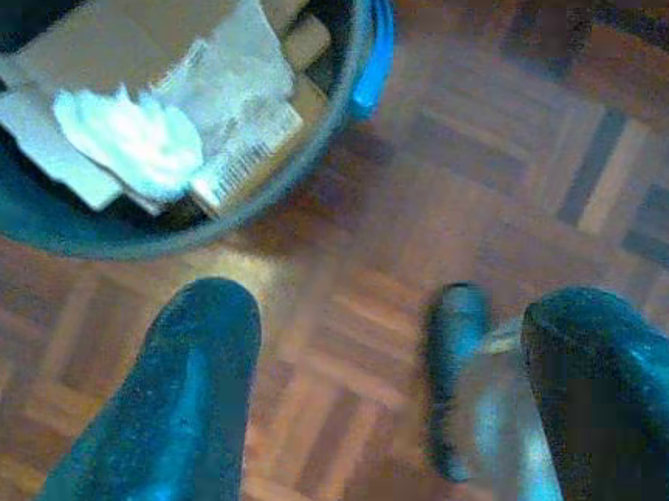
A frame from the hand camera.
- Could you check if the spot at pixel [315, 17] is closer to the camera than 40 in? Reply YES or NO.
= YES
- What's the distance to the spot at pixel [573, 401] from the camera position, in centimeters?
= 8.5
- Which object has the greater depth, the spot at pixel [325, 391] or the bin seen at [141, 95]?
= spot at pixel [325, 391]
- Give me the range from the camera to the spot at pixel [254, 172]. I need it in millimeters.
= 483
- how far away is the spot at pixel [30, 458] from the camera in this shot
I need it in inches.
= 26.7
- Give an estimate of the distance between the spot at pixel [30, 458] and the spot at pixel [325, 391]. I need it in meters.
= 0.335
